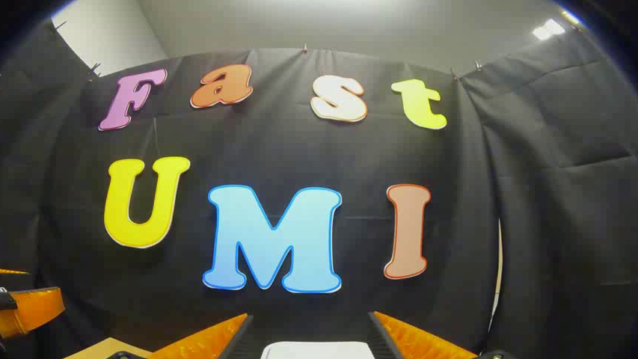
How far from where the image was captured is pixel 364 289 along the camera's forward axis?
21.64 inches

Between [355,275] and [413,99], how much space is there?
0.706 meters

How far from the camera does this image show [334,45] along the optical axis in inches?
36.06

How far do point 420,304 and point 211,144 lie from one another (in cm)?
80.8

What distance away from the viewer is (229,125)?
65.2 cm

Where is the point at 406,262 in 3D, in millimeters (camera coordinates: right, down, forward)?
(246, 250, 589)

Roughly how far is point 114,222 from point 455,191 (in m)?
1.059

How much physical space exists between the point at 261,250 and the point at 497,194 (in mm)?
755

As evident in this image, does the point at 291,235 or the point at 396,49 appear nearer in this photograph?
the point at 291,235

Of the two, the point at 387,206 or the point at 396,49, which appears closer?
the point at 387,206

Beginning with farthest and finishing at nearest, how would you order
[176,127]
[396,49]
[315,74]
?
1. [396,49]
2. [315,74]
3. [176,127]

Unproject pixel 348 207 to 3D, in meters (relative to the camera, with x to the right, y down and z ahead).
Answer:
(0.078, 0.081, 0.607)

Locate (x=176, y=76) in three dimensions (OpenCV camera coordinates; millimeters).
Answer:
(-514, -466, 698)

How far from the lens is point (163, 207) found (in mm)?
527

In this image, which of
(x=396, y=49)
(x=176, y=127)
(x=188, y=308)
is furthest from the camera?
(x=396, y=49)

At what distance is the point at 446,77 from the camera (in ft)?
2.941

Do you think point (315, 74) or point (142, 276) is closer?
point (142, 276)

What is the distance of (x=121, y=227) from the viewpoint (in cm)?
48.6

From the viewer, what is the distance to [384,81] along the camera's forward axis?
0.826 metres

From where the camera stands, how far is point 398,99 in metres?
0.793

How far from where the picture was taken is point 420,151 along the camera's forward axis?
71.6cm

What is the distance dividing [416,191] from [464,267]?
31.3 centimetres

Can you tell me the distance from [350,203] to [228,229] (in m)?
0.319
